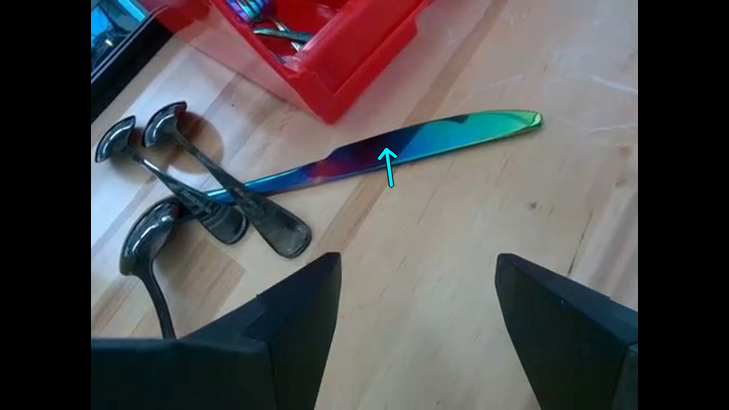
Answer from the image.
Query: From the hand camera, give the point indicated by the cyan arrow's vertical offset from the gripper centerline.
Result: 0.7 in up
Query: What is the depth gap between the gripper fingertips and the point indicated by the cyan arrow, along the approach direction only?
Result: 3.6 in
